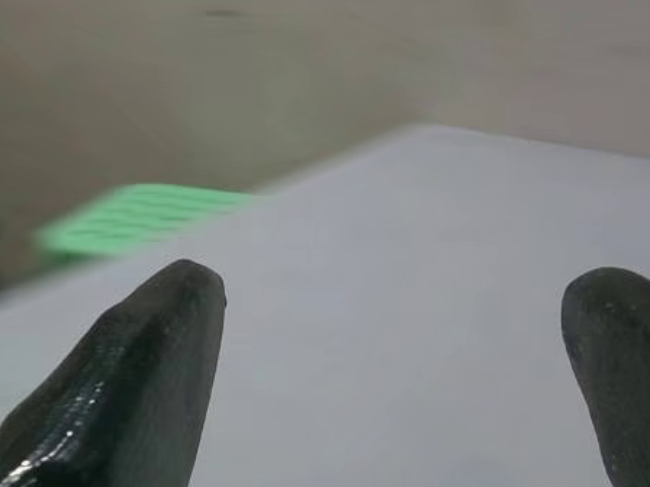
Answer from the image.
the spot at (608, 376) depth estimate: 8.3 centimetres.
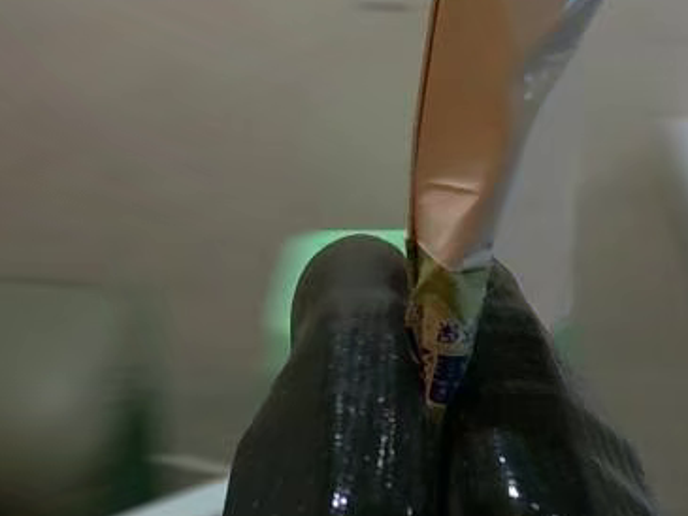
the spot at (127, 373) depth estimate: 85.4 centimetres.
